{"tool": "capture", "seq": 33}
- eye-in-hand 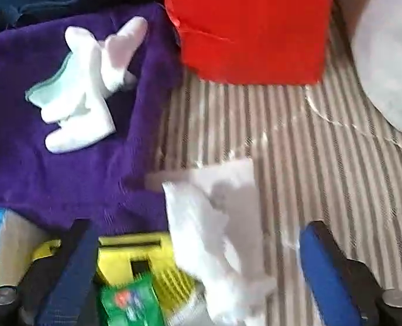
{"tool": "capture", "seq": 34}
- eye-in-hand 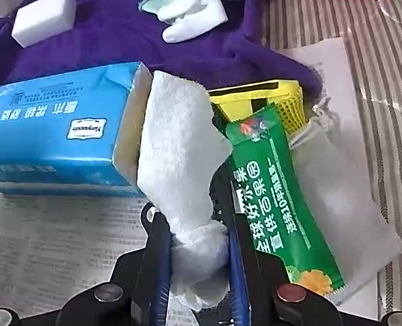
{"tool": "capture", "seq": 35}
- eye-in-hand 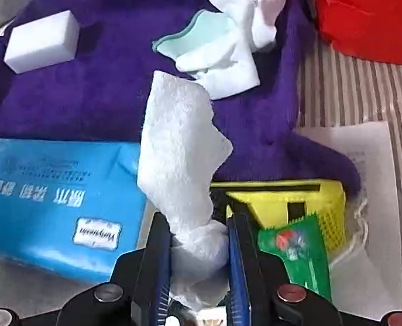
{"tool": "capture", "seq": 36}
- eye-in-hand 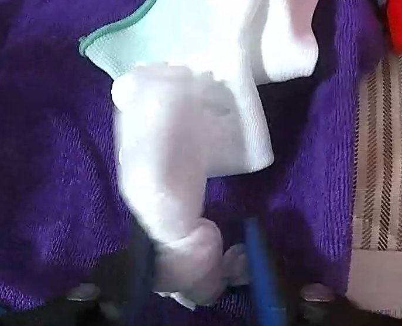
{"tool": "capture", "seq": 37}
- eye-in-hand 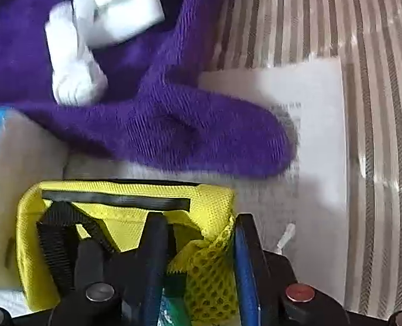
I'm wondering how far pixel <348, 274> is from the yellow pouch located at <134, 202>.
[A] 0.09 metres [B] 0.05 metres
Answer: [A]
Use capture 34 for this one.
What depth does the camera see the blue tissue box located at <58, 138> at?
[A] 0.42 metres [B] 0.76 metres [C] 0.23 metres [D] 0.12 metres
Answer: [C]
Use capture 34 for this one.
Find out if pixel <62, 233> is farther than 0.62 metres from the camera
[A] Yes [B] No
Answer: [B]
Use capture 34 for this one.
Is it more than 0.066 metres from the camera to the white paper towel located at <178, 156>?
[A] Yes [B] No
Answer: [A]
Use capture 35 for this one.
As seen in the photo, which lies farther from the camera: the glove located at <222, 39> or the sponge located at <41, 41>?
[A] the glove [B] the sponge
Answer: [B]
